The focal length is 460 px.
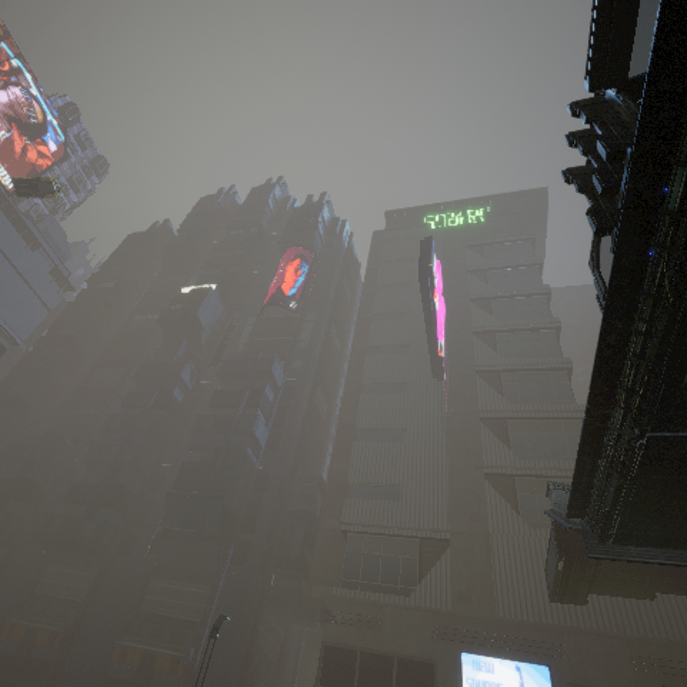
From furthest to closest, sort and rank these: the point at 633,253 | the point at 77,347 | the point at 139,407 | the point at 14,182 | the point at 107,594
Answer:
the point at 77,347
the point at 139,407
the point at 107,594
the point at 14,182
the point at 633,253

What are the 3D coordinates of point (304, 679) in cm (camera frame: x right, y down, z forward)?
(-419, 3462, 4816)

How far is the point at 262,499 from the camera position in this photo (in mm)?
43778

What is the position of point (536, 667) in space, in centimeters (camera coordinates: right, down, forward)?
(1204, 2049, 3088)

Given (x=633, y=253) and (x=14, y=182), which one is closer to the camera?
(x=633, y=253)

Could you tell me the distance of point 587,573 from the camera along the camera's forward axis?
73.8 ft

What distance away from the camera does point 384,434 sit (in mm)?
46457

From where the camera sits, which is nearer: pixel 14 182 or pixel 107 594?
pixel 14 182

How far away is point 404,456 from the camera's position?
44.0 m

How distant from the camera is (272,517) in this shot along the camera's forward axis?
43.2m

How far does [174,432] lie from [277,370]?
14.1m

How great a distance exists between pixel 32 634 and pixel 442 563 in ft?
114

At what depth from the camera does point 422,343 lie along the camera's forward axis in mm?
54168

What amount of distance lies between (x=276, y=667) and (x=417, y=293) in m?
43.5

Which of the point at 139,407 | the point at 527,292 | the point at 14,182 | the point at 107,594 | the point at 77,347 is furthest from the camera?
the point at 77,347

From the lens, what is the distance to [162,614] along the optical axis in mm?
37505

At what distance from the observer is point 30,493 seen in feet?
154

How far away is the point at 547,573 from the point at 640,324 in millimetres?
20656

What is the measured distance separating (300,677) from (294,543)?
1577cm

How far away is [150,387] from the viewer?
54598mm

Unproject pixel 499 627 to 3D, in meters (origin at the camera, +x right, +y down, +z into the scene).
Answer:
(10.74, 19.89, 33.86)

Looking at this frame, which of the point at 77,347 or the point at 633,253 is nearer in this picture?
the point at 633,253

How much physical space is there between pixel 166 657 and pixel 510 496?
2985 centimetres
